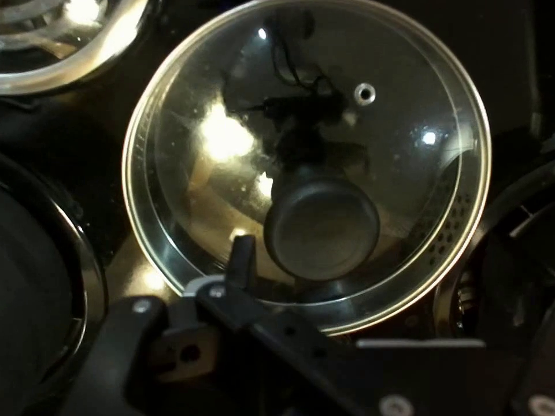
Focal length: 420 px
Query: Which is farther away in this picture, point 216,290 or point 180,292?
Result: point 180,292
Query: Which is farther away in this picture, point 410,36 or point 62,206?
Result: point 62,206
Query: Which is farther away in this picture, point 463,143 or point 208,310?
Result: point 463,143
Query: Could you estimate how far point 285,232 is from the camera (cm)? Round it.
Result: 18
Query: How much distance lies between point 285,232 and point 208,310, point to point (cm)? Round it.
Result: 8
